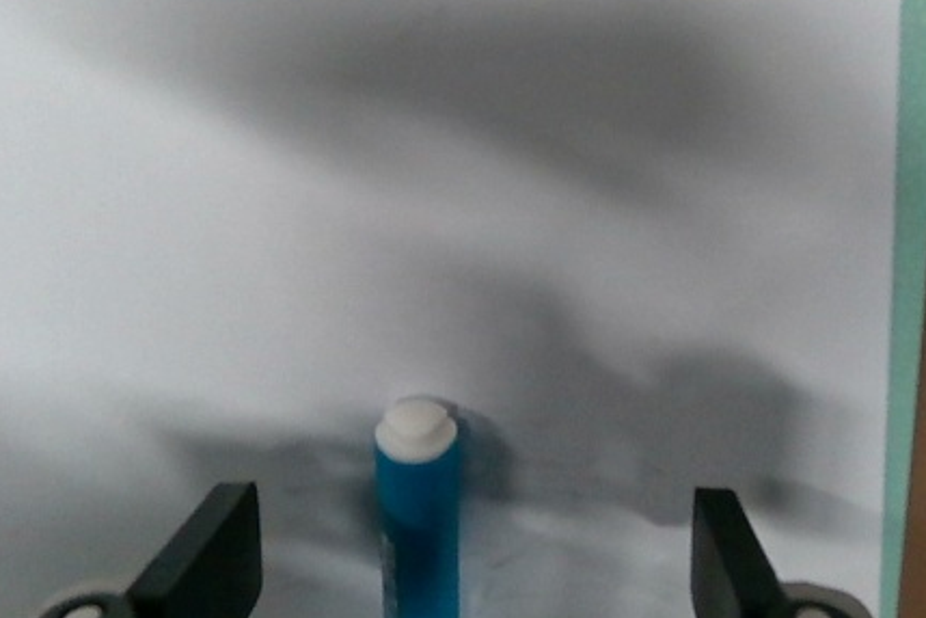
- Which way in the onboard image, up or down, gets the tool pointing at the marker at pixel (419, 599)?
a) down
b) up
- a
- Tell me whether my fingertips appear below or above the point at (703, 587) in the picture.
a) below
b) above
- b
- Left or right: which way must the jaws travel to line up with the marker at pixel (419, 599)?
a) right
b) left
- b
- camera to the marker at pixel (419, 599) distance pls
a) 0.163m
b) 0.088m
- a
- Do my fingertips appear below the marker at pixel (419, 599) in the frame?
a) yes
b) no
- b
